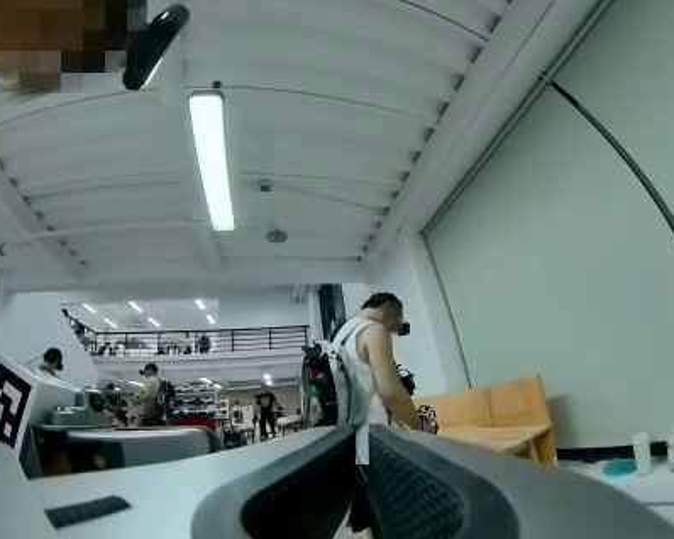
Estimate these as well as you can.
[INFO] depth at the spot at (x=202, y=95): 117.3 cm
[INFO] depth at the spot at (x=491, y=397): 132.3 cm
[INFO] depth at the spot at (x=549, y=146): 119.8 cm
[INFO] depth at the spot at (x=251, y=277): 303.3 cm
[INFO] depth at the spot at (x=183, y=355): 355.4 cm
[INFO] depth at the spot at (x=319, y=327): 371.2 cm
